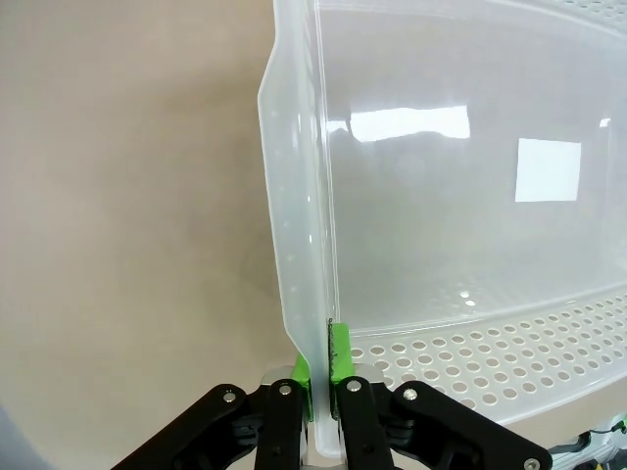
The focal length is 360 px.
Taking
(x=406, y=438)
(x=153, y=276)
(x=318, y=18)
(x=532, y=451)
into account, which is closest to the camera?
(x=532, y=451)

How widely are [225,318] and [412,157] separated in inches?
5.21

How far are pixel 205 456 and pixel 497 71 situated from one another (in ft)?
0.671

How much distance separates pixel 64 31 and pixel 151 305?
0.164 metres

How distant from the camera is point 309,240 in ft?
0.327

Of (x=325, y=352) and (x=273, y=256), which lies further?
(x=273, y=256)

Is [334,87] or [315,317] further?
[334,87]

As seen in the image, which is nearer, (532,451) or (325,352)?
(532,451)

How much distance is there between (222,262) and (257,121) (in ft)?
0.240

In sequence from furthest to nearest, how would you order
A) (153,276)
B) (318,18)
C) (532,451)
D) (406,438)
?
(153,276)
(318,18)
(406,438)
(532,451)

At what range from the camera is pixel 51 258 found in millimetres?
176

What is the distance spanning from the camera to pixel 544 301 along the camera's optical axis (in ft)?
0.634

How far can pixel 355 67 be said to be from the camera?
156mm

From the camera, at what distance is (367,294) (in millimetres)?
191

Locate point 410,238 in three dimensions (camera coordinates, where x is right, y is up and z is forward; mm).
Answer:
(52, 1, 183)

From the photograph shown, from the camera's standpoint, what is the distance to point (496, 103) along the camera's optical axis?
158mm

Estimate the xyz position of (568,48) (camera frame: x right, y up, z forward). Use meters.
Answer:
(0.148, 0.111, 0.145)

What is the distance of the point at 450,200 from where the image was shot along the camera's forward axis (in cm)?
17.7

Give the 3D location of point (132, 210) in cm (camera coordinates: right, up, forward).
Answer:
(-9.4, 1.6, 16.8)

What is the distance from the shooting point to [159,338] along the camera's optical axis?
7.71 inches

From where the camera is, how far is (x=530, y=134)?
163mm

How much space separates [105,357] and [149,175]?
0.132 metres

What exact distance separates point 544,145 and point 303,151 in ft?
0.501
